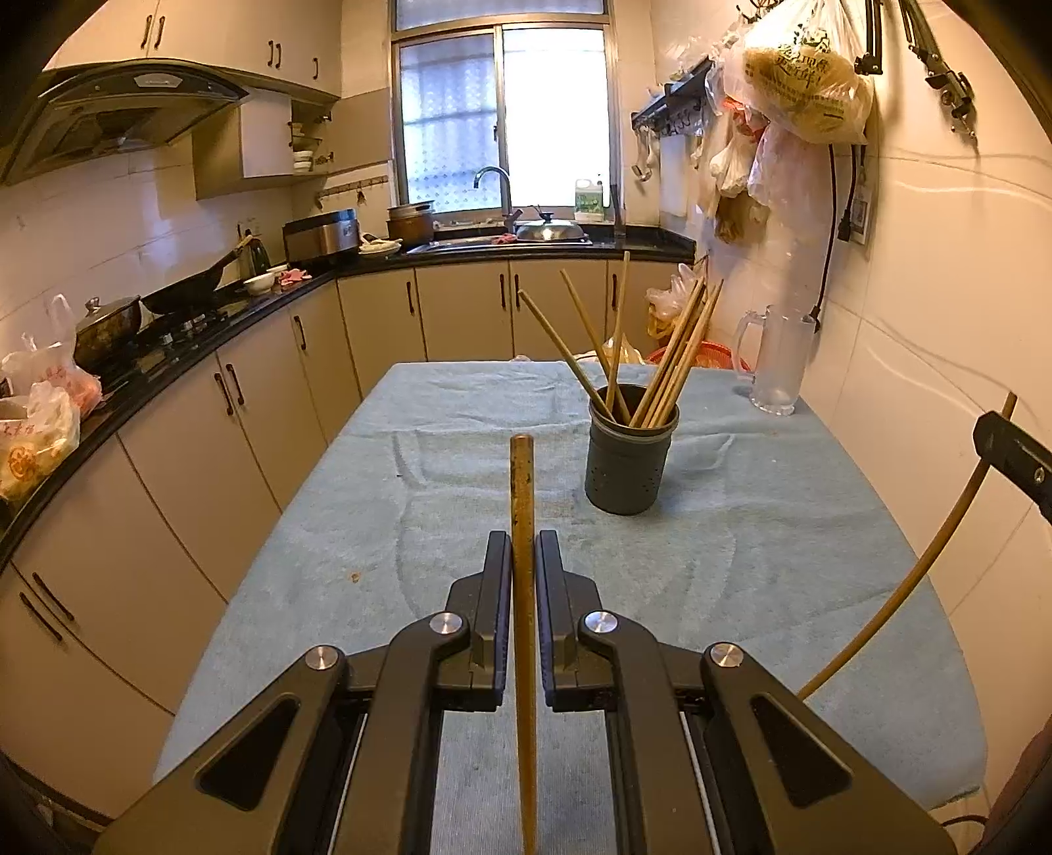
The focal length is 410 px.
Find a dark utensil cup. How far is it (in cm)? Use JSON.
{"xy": [626, 458], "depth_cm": 34.1}
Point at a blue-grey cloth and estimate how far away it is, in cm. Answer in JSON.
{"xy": [765, 544], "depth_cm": 33.1}
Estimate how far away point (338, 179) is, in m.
1.65
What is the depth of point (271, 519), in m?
1.11
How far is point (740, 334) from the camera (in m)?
0.53
